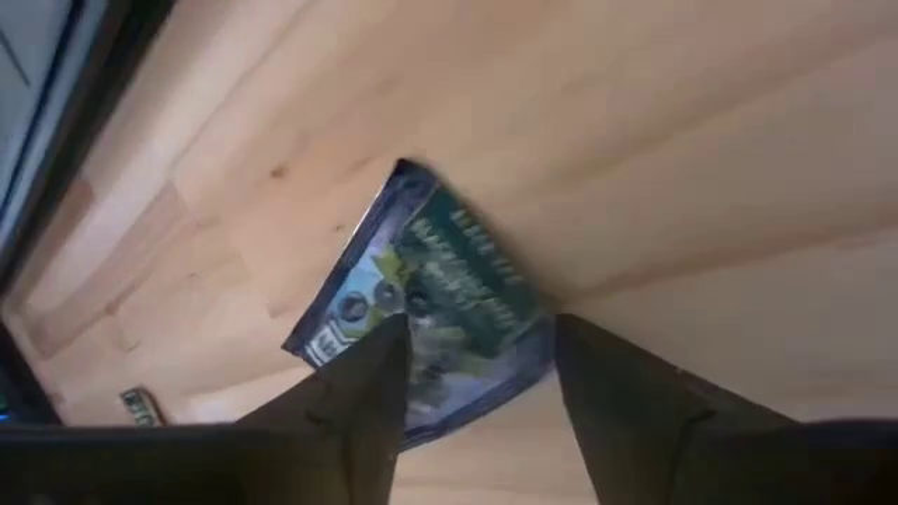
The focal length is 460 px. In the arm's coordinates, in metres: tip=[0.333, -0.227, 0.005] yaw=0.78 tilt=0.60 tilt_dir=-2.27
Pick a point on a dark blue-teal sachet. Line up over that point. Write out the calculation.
Dark blue-teal sachet: at (423, 300)
Spot straight below the gripper: (496, 325)
Offset right in the image ~ -0.020 m
Offset up in the image ~ 0.001 m
Image right, in the arm's axes = (cos(yaw), sin(yaw)) = (cos(0.78), sin(0.78)) = (0.711, 0.703)
Image up, in the arm's axes = (-sin(yaw), cos(yaw)) = (-0.703, 0.711)
Move = offset right * image right + offset up * image up = -0.020 * (0.711, 0.703) + 0.001 * (-0.703, 0.711) = (-0.015, -0.013) m
Goal = tip + move = (0.333, -0.227) + (-0.015, -0.013) = (0.318, -0.240) m
Distance to move = sqrt((-0.015)**2 + (-0.013)**2) = 0.01985 m
Lined up to begin with (within 0.02 m)? 0.01985 < 0.02, so yes
